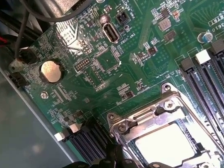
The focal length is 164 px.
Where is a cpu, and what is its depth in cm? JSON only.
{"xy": [167, 144], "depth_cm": 14.5}
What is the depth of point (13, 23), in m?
0.149
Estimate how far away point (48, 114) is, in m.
0.172
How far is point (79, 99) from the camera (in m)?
0.157
